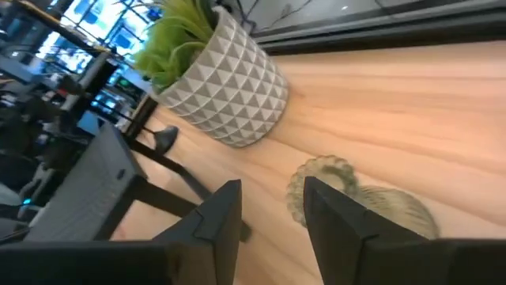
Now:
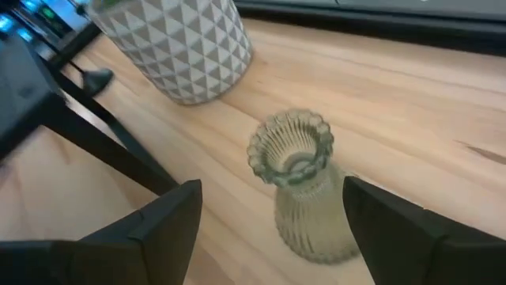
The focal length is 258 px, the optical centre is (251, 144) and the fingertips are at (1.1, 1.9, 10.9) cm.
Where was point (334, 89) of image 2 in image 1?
[374, 109]
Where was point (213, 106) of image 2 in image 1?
[263, 144]
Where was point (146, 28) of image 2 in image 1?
[194, 97]
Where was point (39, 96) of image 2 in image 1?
[128, 179]
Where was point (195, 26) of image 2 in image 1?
[232, 84]
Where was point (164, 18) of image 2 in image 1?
[206, 85]
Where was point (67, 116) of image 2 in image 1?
[149, 189]
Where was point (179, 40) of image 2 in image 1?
[221, 99]
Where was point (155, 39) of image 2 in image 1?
[202, 103]
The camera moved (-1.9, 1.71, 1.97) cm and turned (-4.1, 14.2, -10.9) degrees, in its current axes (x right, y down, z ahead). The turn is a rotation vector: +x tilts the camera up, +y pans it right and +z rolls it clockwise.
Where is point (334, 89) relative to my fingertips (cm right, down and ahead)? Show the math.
Same point in image 1: (374, 109)
Lens distortion: small
Without the rotation = (374, 109) rotated by (4.1, -14.2, 10.9) degrees = (309, 110)
Shift in x = 309 − 334 = -25 px
Pixels from centre = 309 − 251 = 58 px
Depth = (focal length × move right − pixels from centre × move ahead) / shift = (258 × (-1.9) − 58 × 1.97) / (-25) = (-490.2 − 114.26) / (-25) = -604.46 / (-25) = 24.2 cm
Right of the camera = (x − centre x) × depth / focal length = (334 − 251) × 24.2 / 258 = 7.8 cm
Down from the camera = (y − centre y) × depth / focal length = (89 − 144) × 24.2 / 258 = -5.2 cm
Offset = (right, down, depth) − fingertips = (7.8, -5.2, 24.2) − (1.1, 1.9, 10.9) = (6.7, -7.1, 13.3) cm
Is that point where the fingertips would close? no
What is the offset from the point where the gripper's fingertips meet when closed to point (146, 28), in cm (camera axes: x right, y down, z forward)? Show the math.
Same point in image 1: (194, 97)
Lens distortion: small
Without the rotation = (194, 97) rotated by (4.1, -14.2, 10.9) degrees = (133, 55)
Shift in y = 55 − 28 = 27 px
Pixels from centre = 55 − 144 = -89 px
Depth = (focal length × move down − pixels from centre × move ahead) / shift = (258 × 1.71 − (-89) × 1.97) / 27 = (441.18 − (-175.33)) / 27 = 616.51 / 27 = 22.8 cm
Right of the camera = (x − centre x) × depth / focal length = (146 − 251) × 22.8 / 258 = -9.3 cm
Down from the camera = (y − centre y) × depth / focal length = (28 − 144) × 22.8 / 258 = -10.3 cm
Offset = (right, down, depth) − fingertips = (-9.3, -10.3, 22.8) − (1.1, 1.9, 10.9) = (-10.4, -12.2, 11.9) cm
Is that point where the fingertips would close? no
